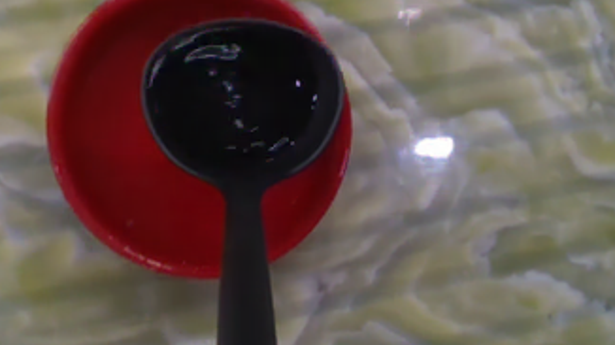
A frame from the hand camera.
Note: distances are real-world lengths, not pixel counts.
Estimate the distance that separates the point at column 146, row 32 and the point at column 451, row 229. approximately 0.221 m
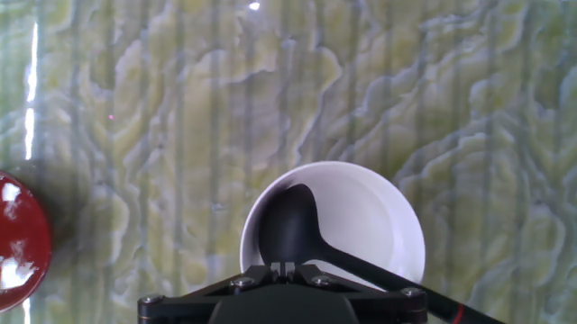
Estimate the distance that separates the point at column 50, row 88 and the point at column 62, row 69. approximately 0.026 m
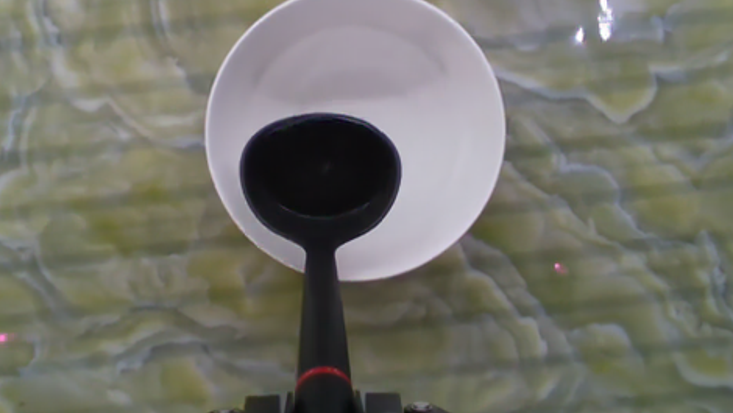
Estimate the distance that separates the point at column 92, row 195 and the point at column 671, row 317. approximately 0.438 m
